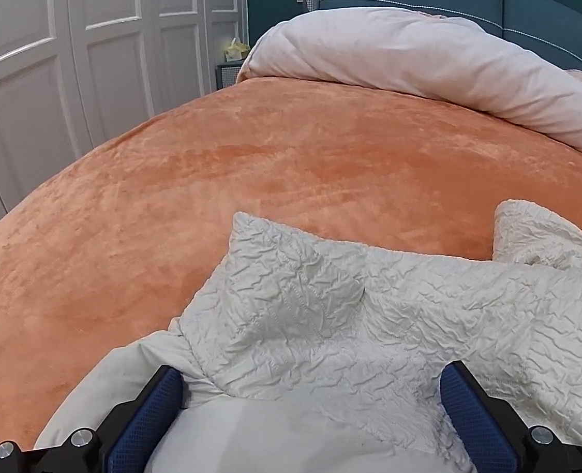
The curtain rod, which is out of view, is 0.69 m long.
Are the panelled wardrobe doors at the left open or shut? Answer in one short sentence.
The wardrobe doors are shut.
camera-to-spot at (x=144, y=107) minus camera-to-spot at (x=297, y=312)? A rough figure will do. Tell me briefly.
The spot at (x=144, y=107) is 1074 mm farther back.
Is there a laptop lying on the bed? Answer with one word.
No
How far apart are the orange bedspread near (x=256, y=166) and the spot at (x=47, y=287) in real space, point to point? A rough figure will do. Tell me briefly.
Approximately 217 mm.
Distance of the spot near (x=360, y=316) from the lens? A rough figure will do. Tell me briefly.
The depth is 120 mm.
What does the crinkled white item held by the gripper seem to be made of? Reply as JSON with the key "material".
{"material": "fabric"}
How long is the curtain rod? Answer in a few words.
0.69 m long
